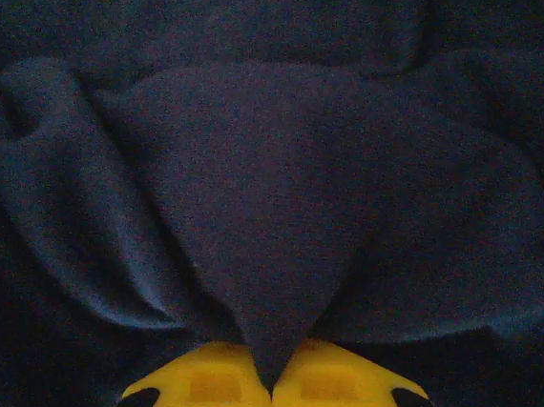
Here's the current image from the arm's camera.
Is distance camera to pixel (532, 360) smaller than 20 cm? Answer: yes
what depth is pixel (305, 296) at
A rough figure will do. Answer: Roughly 8 cm.
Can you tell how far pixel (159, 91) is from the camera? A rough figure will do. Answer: Close to 9 cm.
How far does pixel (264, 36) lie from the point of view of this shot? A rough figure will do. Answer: Its depth is about 10 cm.
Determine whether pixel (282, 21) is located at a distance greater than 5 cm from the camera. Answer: yes
